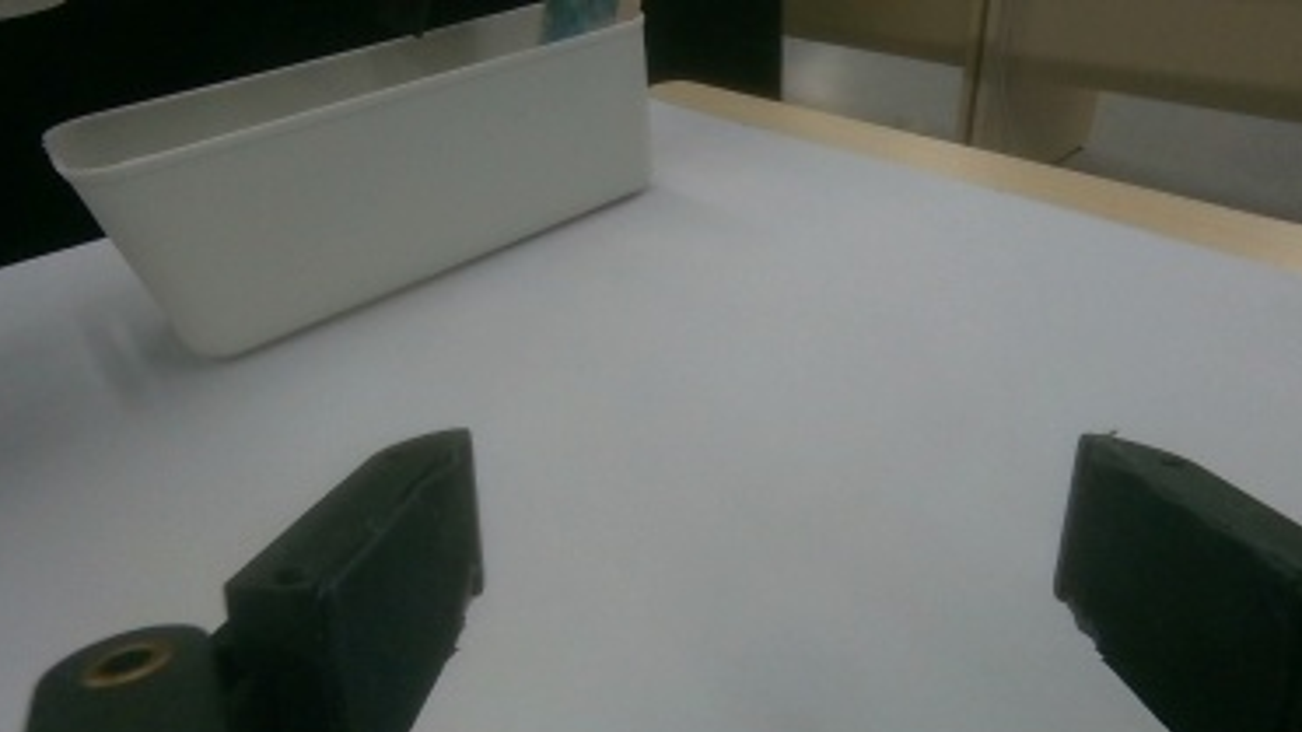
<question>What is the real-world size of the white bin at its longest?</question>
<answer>~26 cm</answer>
